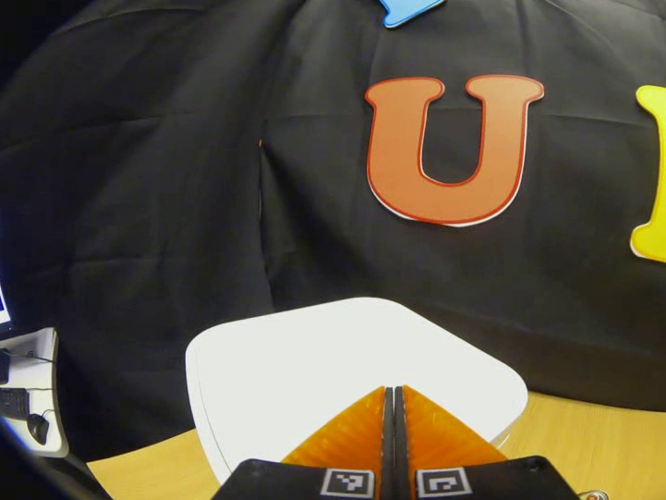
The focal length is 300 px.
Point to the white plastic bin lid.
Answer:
[327, 361]

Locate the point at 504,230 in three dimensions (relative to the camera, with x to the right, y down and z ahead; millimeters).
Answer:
(238, -34, 361)

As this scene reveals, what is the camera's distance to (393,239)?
0.472 metres

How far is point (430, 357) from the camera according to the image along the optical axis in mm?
214

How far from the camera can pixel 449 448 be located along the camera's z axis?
0.241ft

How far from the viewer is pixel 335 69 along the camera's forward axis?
1.666 feet

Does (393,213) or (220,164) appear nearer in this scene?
(393,213)

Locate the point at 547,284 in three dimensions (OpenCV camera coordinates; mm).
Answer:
(294, 52, 327)

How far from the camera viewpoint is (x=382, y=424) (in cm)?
9.8

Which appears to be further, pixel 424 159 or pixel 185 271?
pixel 185 271

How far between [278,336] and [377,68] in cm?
53.7

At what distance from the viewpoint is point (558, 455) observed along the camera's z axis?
234 mm

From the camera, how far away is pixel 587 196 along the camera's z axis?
0.271m

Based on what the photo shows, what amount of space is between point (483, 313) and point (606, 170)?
306 mm

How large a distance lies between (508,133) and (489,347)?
1.263 feet

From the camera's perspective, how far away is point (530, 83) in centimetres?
29.2

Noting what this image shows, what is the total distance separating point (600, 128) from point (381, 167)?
13.86 inches
